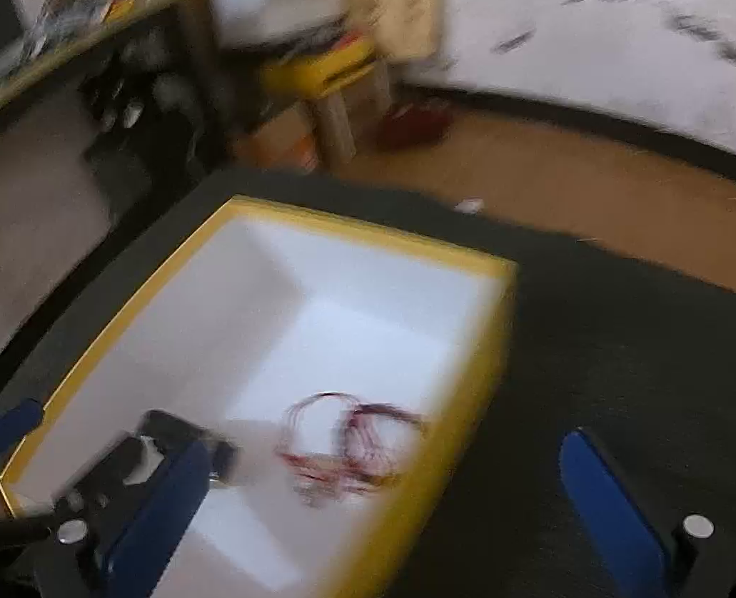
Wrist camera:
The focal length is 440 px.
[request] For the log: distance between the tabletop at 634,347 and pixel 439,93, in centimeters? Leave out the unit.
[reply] 151.0
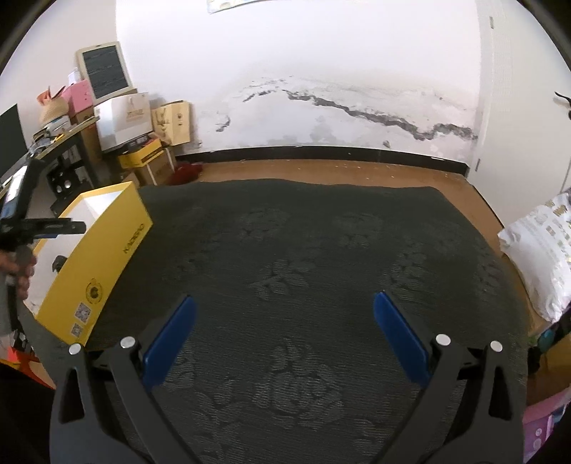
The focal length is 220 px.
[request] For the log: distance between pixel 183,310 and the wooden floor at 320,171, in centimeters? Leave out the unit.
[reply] 143.7
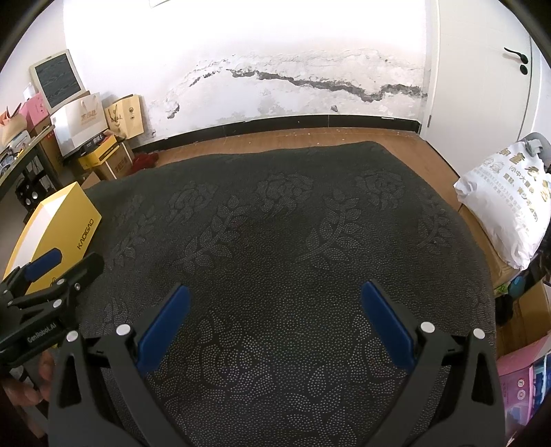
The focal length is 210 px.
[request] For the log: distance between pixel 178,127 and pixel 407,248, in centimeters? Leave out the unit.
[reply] 173.1
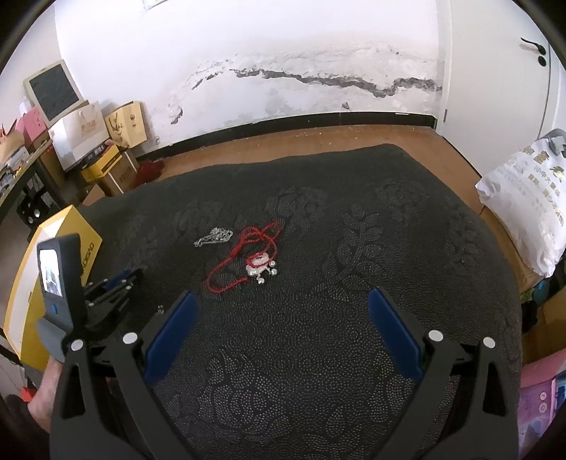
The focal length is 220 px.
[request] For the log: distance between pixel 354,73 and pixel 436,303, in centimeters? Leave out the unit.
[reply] 149.1
